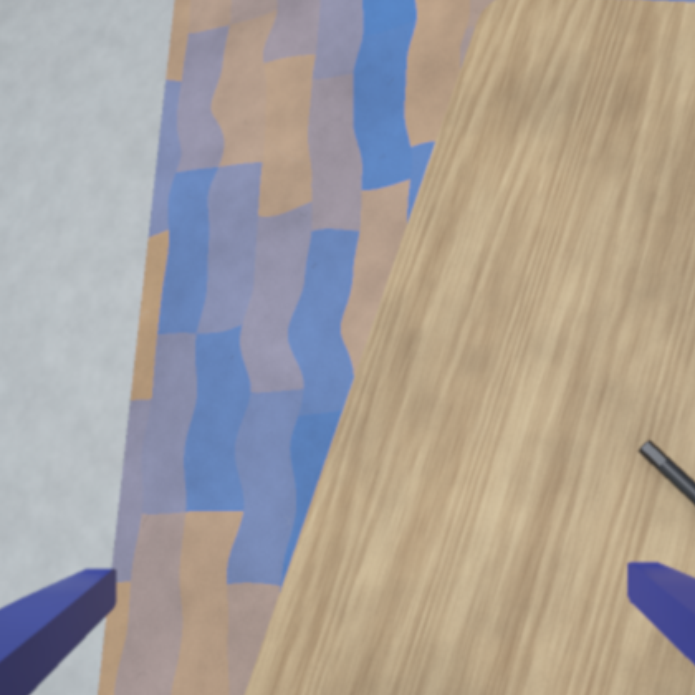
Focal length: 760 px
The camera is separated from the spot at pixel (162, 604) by 0.36 m.
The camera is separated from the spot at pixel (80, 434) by 1.55 m.
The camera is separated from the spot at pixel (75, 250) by 1.70 m.
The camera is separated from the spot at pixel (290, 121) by 0.42 m.
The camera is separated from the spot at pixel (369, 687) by 0.32 m.
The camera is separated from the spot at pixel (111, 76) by 1.81 m.
